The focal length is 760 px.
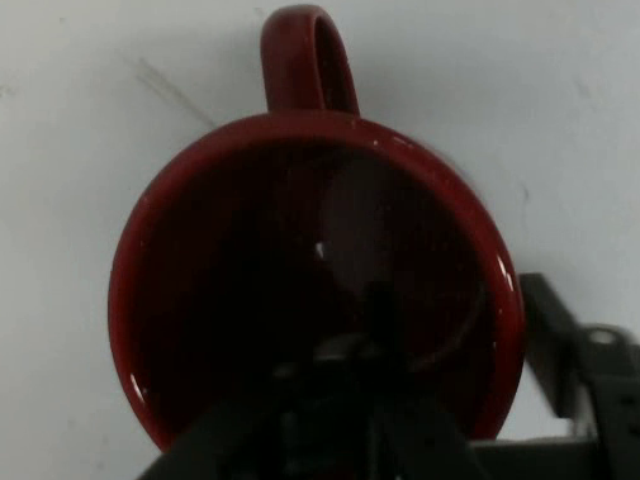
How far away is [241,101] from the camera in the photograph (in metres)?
0.24

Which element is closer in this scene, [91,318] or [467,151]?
[467,151]

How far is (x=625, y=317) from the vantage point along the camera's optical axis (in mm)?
238

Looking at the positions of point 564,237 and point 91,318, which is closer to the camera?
point 564,237

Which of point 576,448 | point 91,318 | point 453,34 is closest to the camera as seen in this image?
point 576,448

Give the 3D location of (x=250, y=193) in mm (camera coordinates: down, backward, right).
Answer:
(-14, -220, -20)

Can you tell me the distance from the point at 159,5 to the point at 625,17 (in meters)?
0.14

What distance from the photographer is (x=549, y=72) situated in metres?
0.23

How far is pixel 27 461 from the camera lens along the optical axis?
0.952 feet

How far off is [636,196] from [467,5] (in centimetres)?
7.7

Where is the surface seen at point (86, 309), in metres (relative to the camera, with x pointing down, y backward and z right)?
(0.024, -0.271, -0.081)

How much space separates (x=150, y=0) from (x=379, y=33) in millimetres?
73

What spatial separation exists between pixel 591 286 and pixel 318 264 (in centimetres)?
8.5

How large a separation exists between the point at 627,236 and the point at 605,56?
0.180 ft

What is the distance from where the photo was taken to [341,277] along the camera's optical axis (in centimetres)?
23.6

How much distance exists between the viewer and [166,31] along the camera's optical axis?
0.24m

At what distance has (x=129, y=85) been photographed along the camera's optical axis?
0.25m

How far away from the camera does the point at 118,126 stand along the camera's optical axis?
0.25 metres

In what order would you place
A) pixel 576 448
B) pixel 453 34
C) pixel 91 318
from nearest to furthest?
pixel 576 448 < pixel 453 34 < pixel 91 318

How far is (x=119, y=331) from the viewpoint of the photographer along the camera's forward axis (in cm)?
18.5

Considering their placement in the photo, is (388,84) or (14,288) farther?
(14,288)

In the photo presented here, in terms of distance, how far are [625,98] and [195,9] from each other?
134 mm

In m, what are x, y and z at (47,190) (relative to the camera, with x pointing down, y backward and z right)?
(-0.017, -0.263, -0.092)
